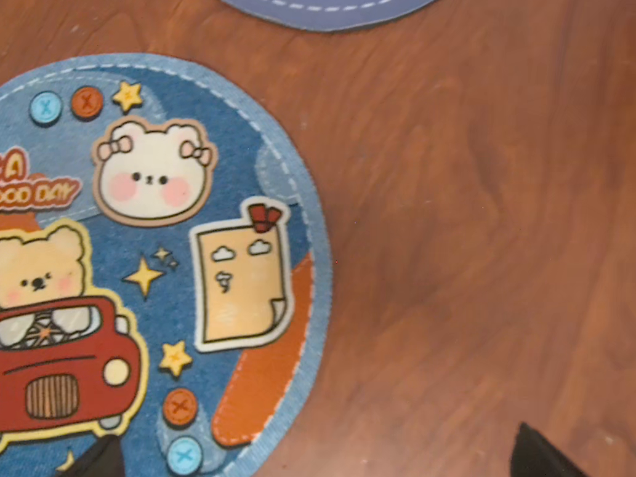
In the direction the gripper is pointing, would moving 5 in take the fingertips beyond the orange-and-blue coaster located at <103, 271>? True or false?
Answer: true
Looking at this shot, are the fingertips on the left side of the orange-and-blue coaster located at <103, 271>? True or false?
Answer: false
